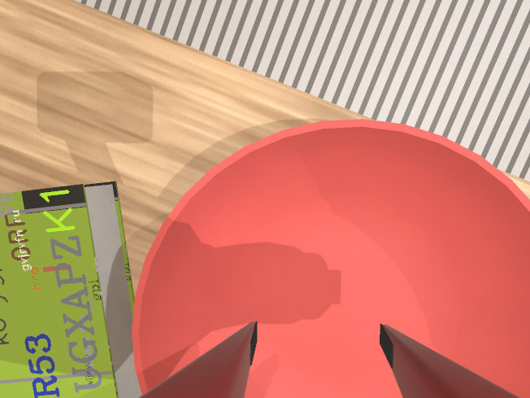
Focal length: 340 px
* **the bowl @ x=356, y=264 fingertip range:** 0.047 m.
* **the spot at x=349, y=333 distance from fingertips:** 0.047 m.
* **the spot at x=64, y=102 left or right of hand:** Left.
